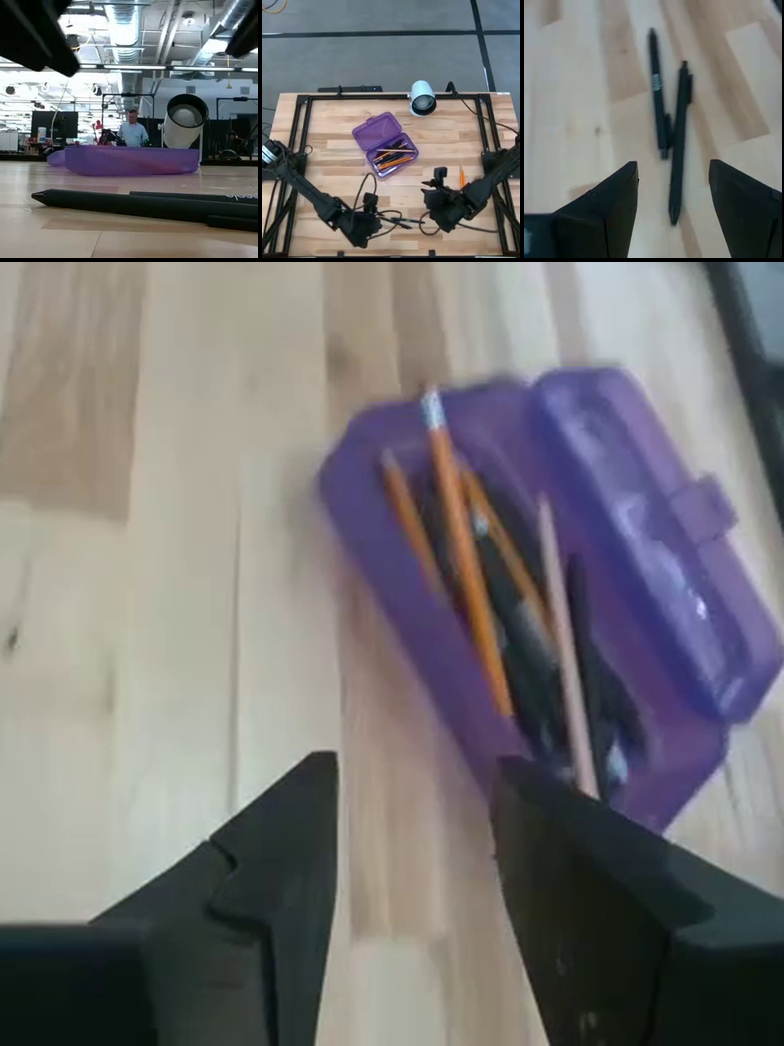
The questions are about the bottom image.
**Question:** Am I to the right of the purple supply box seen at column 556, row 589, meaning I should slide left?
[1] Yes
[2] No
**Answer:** 2

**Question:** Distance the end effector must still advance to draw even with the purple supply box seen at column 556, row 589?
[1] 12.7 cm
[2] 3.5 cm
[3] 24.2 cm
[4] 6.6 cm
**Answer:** 3

